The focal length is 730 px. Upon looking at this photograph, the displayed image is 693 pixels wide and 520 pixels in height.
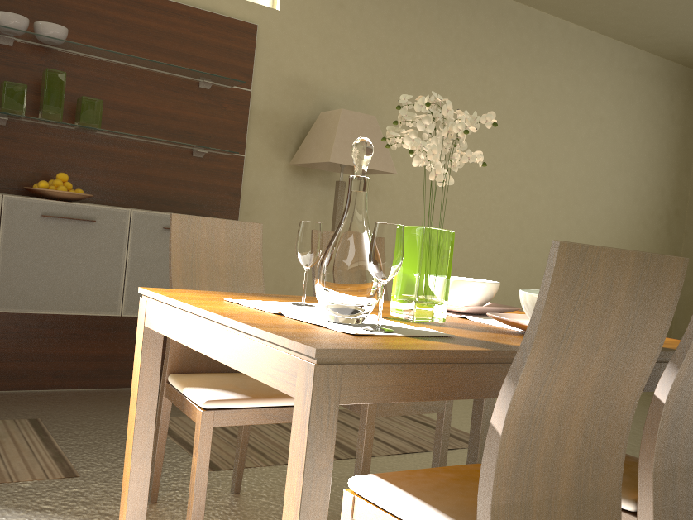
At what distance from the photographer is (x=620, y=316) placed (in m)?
1.30

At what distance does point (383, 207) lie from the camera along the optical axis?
17.1 feet

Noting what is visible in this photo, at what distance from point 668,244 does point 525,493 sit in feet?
21.2

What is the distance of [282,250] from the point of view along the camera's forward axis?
15.8 ft

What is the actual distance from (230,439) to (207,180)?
1686 millimetres

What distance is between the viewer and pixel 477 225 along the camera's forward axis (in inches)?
225

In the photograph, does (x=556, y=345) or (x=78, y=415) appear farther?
(x=78, y=415)

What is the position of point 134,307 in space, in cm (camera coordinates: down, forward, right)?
(25, 391, -113)

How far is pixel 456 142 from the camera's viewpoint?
5.54m

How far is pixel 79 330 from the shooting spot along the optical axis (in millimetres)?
4104

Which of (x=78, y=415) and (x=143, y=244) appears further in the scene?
(x=143, y=244)

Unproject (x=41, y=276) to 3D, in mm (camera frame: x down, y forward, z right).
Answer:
(82, 3651, -1509)

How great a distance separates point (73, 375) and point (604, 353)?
3.46 m

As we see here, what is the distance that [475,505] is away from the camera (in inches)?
57.0

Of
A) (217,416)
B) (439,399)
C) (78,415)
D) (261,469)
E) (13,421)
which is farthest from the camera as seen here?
(78,415)

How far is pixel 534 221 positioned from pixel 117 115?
11.4 feet

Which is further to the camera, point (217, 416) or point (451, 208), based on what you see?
point (451, 208)

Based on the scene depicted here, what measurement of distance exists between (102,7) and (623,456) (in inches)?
144

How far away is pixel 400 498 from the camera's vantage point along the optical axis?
1478 millimetres

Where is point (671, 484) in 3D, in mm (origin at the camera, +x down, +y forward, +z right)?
(504, 1629, 728)

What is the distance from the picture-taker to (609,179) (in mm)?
6532

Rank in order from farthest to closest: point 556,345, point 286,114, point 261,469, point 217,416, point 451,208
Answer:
point 451,208, point 286,114, point 261,469, point 217,416, point 556,345

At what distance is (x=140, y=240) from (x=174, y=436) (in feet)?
3.57
